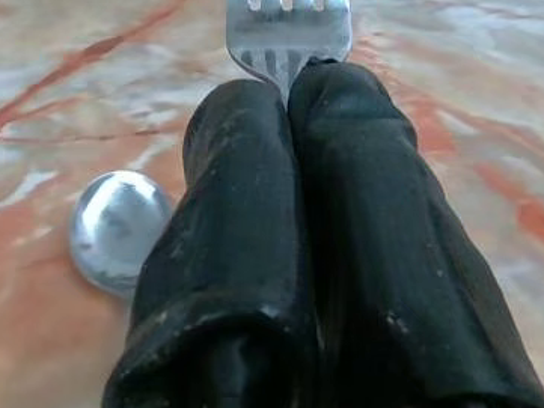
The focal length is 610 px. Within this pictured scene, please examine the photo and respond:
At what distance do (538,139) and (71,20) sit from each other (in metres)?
0.329

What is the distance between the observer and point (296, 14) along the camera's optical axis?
11.2 centimetres

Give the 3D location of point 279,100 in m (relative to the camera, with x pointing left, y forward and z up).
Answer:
(-0.001, 0.088, 0.015)

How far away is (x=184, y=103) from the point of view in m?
0.347

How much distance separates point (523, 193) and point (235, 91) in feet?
0.801

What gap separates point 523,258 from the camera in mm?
256

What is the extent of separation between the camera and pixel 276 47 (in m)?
0.110

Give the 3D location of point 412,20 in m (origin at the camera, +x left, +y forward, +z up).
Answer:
(-0.111, 0.478, 0.147)

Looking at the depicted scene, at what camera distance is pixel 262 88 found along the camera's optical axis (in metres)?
0.089

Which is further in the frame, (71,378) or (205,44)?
(205,44)

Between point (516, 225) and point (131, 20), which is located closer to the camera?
point (516, 225)

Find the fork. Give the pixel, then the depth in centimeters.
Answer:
(288,27), 11.1 centimeters

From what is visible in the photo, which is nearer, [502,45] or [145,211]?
[145,211]

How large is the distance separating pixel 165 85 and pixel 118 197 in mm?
146

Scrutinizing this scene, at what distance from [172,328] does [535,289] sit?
0.209 meters

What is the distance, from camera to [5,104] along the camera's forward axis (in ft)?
1.104

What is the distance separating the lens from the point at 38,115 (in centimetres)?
32.8

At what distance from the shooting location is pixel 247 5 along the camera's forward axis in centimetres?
11.4
